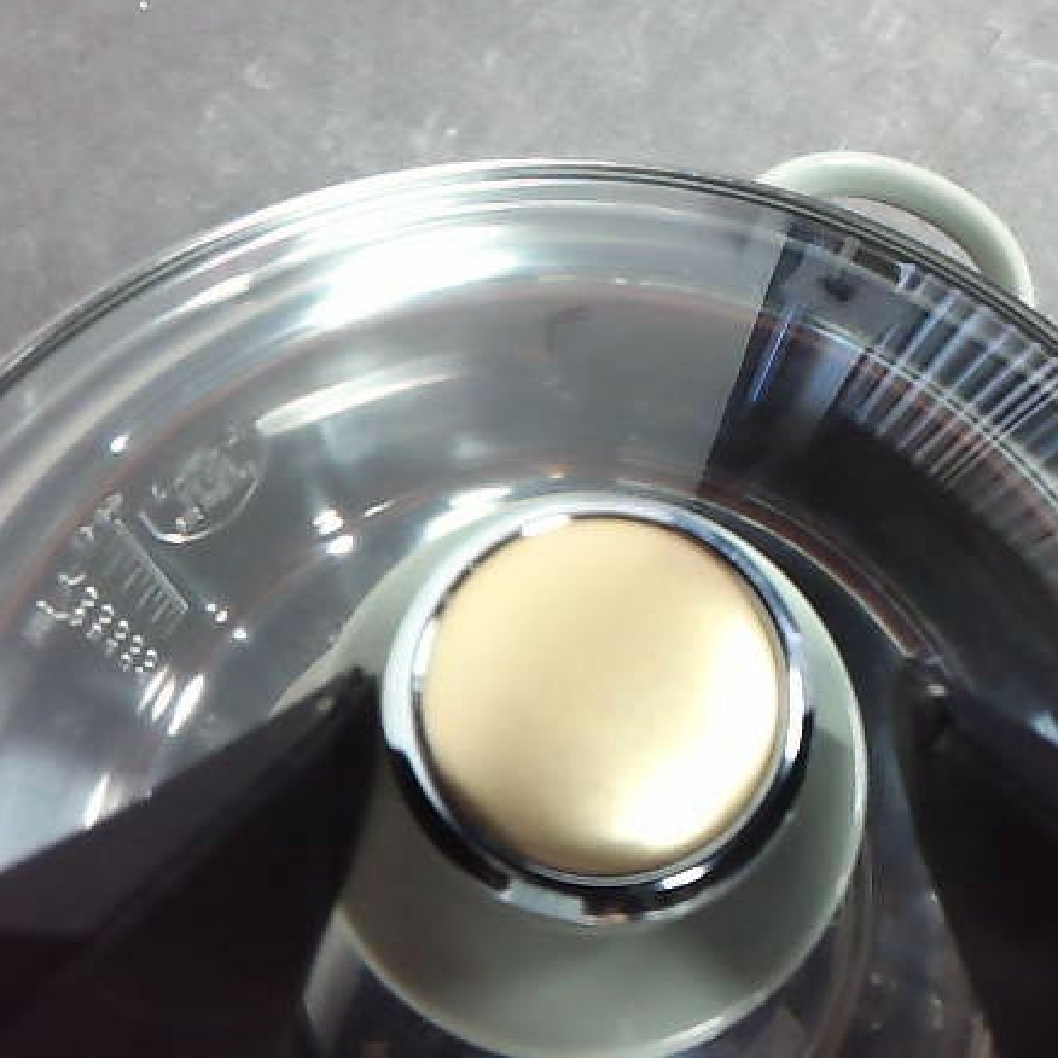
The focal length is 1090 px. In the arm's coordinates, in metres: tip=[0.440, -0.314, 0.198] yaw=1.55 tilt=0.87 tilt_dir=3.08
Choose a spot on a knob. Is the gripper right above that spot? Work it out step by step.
Knob: pixel (605, 699)
Spot straight below the gripper: (633, 701)
Gap right in the picture ~ -0.004 m
Gap up in the picture ~ -0.005 m
Picture right, in the arm's axes = (cos(yaw), sin(yaw)) = (cos(1.55), sin(1.55)) = (0.021, 1.000)
Picture up, in the arm's axes = (-sin(yaw), cos(yaw)) = (-1.000, 0.021)
Move = gap right * picture right + gap up * picture up = -0.004 * (0.021, 1.000) + (-0.005) * (-1.000, 0.021) = (0.005, -0.004) m
Target = tip + move = (0.440, -0.314) + (0.005, -0.004) = (0.445, -0.318) m
Distance to move = sqrt(0.005**2 + (-0.004)**2) = 0.006 m
Lined up (within 0.02 m)? 0.006 < 0.02, so yes
